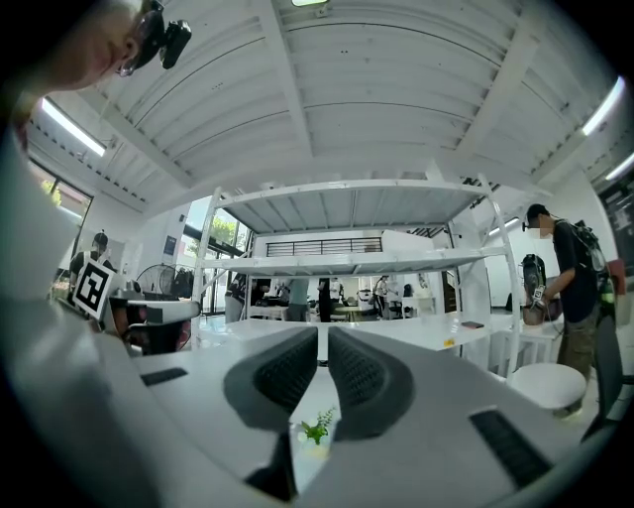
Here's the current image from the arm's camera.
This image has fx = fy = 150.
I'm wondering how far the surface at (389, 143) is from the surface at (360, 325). 199 centimeters
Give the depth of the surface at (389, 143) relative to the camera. 146 centimeters
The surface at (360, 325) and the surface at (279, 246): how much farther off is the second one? 667 centimeters
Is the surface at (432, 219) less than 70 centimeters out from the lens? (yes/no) no
